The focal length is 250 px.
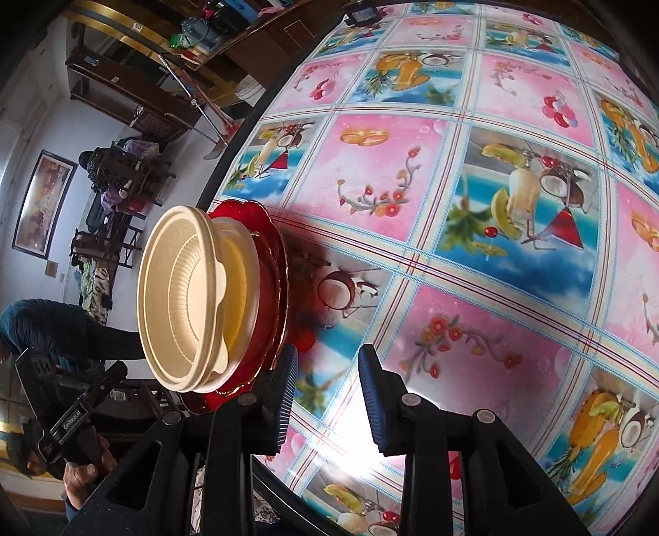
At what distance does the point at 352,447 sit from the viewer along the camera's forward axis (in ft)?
0.532

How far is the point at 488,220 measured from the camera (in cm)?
14.9

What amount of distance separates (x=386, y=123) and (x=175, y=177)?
10.350ft

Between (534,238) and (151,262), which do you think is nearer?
(534,238)

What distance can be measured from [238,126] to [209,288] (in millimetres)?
2306

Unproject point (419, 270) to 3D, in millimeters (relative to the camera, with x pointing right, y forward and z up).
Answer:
(66, 170, 10)

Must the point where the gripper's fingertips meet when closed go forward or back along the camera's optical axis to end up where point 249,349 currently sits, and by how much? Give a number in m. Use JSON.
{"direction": "forward", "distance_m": 0.031}

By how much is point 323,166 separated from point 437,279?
0.520ft

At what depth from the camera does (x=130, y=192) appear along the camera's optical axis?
209.3 cm

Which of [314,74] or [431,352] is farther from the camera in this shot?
[314,74]

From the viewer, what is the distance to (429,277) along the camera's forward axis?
0.541 feet

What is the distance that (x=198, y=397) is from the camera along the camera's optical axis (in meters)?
0.203

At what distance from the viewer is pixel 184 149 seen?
101.96 inches

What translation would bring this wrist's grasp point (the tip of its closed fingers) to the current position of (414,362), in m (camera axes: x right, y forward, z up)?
(0.059, 0.028, -0.016)

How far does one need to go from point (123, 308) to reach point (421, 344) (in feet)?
12.256

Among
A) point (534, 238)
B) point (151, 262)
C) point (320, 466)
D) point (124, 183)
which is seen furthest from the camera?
point (124, 183)

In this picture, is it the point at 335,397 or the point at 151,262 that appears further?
the point at 151,262

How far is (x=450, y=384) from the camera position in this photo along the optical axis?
5.58 inches

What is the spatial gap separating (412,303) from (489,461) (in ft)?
0.420

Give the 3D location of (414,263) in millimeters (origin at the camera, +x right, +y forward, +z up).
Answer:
(63, 173, 15)

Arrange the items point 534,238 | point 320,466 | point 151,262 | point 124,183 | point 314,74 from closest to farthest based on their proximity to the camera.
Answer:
point 534,238
point 320,466
point 151,262
point 314,74
point 124,183

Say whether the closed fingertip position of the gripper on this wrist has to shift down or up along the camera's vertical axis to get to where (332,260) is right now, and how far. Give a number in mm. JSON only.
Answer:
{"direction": "up", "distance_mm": 56}

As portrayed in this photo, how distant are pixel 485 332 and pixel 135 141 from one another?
149.82 inches

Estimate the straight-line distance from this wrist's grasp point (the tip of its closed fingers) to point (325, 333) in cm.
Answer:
6.7

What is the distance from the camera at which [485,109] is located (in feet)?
0.514

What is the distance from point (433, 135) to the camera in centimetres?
18.0

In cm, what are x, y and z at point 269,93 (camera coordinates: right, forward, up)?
(-9.8, 34.3, 33.5)
